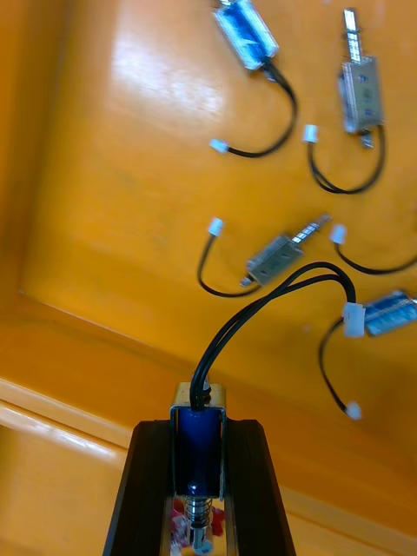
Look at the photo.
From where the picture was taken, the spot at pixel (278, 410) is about 225 millimeters away.
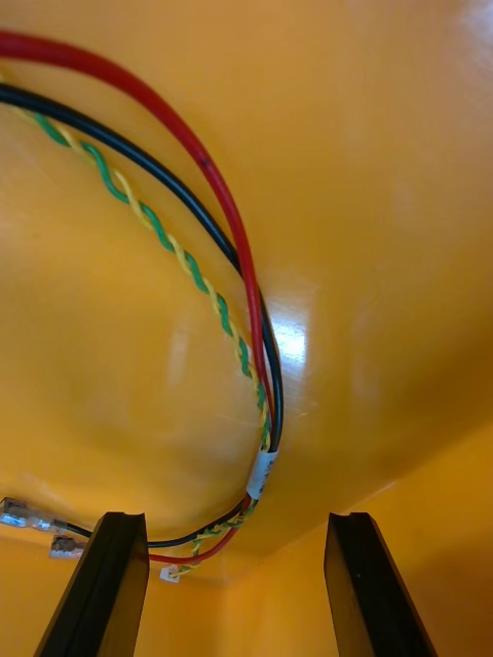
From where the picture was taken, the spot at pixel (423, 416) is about 93 millimeters away.
